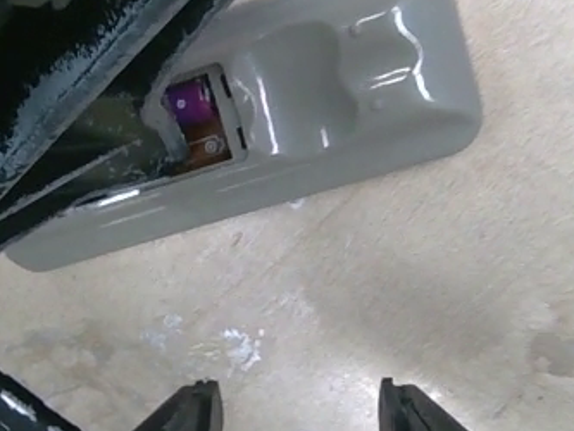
direct distance the surface at <359, 92>–the surface at <42, 381>	13 cm.
estimated depth of the surface at <485, 418>	20 cm.
the surface at <154, 268> range from camera	21 cm.
the surface at <557, 378> depth from viewpoint	19 cm.
depth reading for the surface at <42, 381>	23 cm.
